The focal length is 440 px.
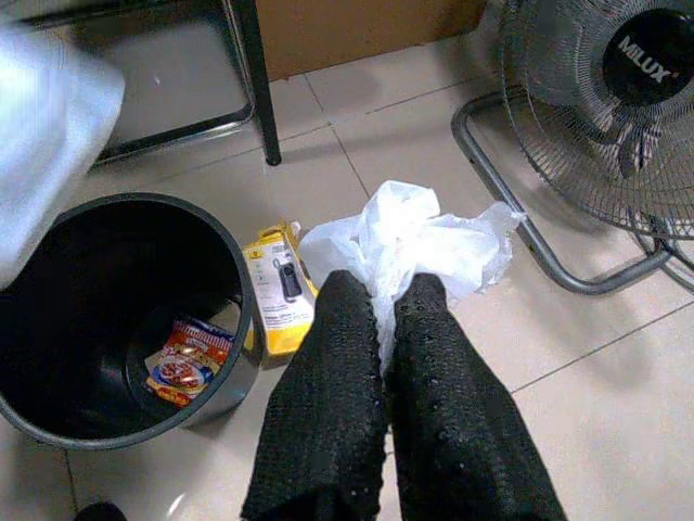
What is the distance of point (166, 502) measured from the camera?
0.622 metres

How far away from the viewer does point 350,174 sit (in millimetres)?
840

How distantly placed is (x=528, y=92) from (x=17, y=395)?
75.6 cm

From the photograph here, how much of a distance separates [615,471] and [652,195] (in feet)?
1.386

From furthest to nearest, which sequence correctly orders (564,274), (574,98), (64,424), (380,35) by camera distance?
(380,35) > (564,274) > (574,98) > (64,424)

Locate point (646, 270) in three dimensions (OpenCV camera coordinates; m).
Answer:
(0.543, 0.025, 0.781)

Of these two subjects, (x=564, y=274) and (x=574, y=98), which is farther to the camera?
(x=564, y=274)

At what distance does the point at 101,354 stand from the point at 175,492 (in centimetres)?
22.4

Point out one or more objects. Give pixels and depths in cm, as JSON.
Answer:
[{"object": "crinkled snack wrapper", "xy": [184, 360], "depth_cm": 66.2}, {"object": "rubbish bin", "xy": [223, 248], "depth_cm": 49.1}, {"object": "flat yellow blister package", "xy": [279, 288], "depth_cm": 71.7}]

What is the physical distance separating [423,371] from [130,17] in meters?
1.155

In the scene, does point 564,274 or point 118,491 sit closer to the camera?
point 118,491

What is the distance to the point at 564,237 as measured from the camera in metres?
0.812

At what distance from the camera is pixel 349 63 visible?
3.098 ft

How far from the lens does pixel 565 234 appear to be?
81.4 cm

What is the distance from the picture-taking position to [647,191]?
626mm

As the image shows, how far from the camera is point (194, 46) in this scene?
94.0 centimetres

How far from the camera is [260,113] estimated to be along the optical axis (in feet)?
2.331

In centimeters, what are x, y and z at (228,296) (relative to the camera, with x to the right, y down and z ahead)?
(-19.1, 6.6, 71.6)
